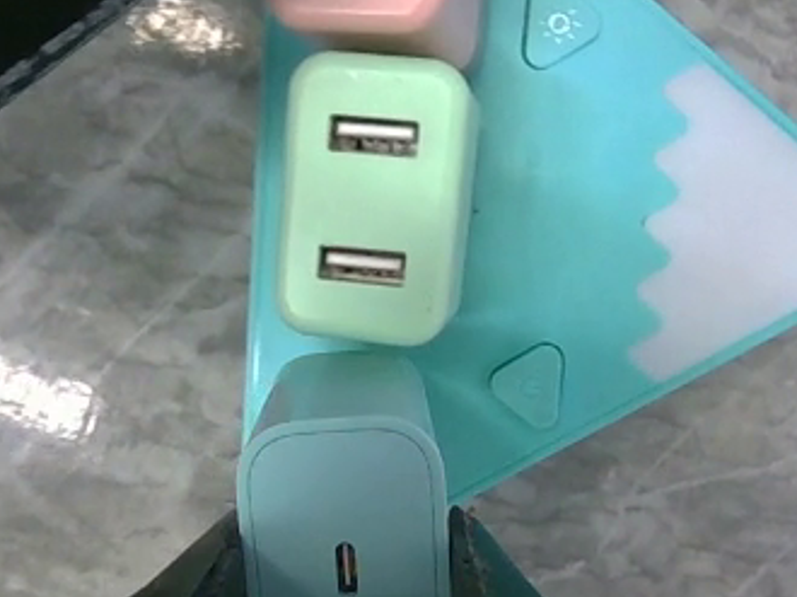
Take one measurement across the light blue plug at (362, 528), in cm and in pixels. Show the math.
Real size ≈ 2.8 cm
Opposite edges: (243, 538), (445, 522)
Size in the image = √((445 - 243)² + (538 - 522)²) = 203 px
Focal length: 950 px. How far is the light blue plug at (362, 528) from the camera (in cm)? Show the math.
Depth = focal length × real size / size in the image = 950 × 2.8 / 203 = 13.1 cm
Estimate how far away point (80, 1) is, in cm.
10.2
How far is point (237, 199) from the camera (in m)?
0.208
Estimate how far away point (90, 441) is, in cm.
21.7
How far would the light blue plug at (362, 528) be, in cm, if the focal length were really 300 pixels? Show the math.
Depth = focal length × real size / size in the image = 300 × 2.8 / 203 = 4.1 cm
